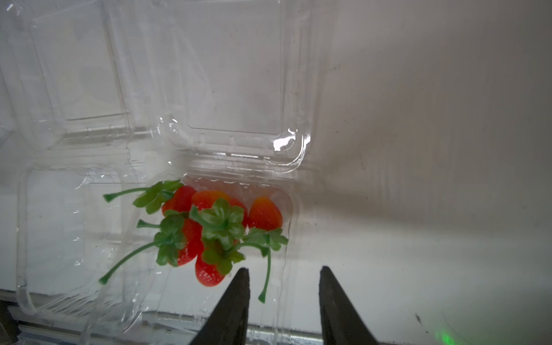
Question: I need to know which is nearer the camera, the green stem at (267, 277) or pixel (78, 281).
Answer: The green stem at (267, 277) is nearer the lens.

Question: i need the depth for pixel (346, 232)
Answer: Roughly 0.134 m.

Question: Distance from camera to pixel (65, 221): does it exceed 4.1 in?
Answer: yes

